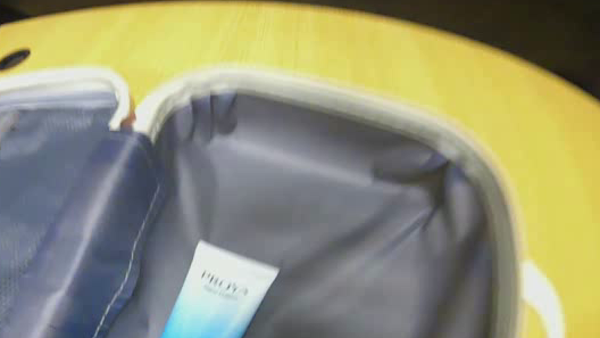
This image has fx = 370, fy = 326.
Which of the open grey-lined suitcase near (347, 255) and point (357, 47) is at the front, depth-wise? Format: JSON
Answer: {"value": "open grey-lined suitcase near (347, 255)"}
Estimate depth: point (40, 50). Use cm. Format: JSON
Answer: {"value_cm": 37}
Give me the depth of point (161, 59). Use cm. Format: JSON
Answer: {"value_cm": 36}
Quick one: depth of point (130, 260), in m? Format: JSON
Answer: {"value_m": 0.17}
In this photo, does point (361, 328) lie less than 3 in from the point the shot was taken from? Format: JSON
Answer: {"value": false}
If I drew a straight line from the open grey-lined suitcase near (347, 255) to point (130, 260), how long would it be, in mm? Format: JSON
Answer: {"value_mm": 137}
